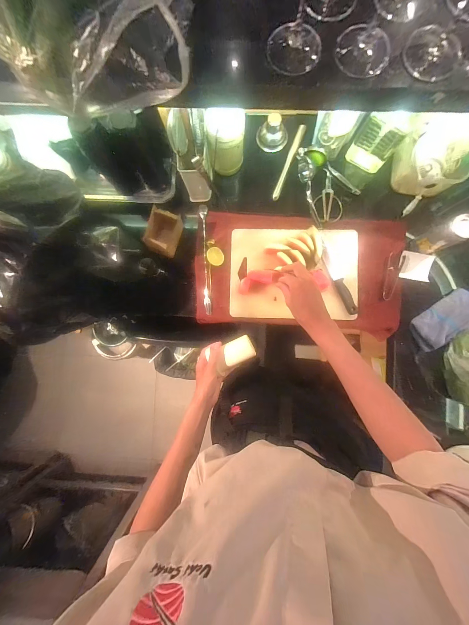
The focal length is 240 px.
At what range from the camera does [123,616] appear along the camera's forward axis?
180mm

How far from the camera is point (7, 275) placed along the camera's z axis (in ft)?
1.374

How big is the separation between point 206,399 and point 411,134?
2.568 feet

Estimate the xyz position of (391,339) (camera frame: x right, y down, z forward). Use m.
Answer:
(0.431, 0.076, 0.672)

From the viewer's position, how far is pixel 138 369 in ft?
4.875

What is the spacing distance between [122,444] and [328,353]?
1.445 meters

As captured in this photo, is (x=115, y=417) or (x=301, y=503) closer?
(x=301, y=503)

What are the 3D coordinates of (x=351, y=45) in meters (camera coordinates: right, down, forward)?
(0.171, -0.391, 0.357)

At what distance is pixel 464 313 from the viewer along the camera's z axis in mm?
620

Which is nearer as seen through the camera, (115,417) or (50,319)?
(50,319)

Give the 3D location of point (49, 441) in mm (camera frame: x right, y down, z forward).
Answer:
(-1000, 698, 1317)

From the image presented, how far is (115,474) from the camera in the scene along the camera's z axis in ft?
4.422

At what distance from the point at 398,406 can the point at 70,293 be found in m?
0.725

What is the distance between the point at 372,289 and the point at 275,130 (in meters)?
0.490

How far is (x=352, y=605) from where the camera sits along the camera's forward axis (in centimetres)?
17.9

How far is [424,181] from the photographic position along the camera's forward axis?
1.793 ft

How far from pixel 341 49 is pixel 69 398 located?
1.743 metres

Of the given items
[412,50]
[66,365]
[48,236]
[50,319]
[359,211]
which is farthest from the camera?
[66,365]

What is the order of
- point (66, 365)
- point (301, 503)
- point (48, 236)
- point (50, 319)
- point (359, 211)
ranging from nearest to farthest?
point (301, 503) < point (48, 236) < point (50, 319) < point (359, 211) < point (66, 365)

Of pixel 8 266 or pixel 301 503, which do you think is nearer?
pixel 301 503

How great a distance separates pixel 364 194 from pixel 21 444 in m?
1.886

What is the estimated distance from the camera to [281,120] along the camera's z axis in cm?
61.5

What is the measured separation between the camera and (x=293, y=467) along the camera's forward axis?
342 mm
